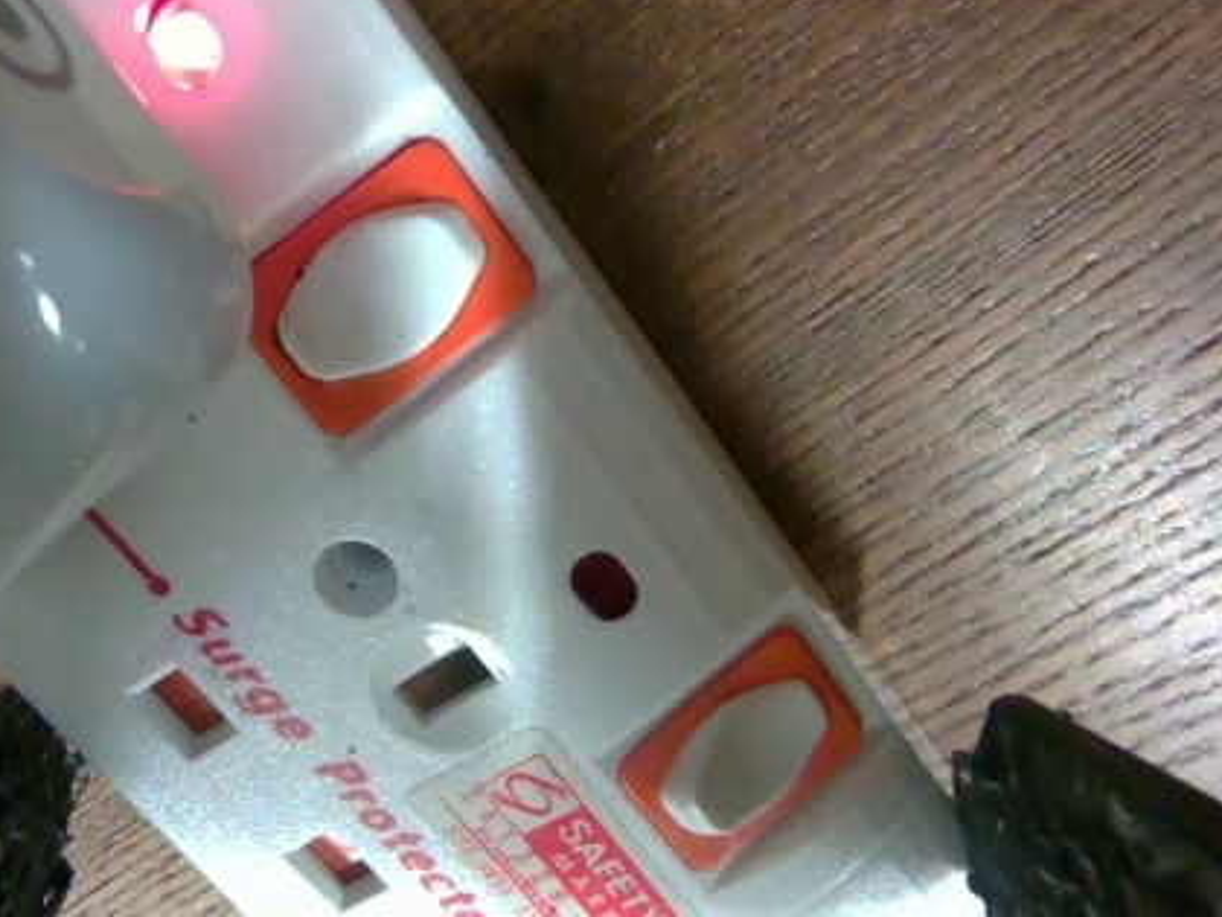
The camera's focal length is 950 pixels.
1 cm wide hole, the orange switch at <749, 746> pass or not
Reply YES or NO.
NO.
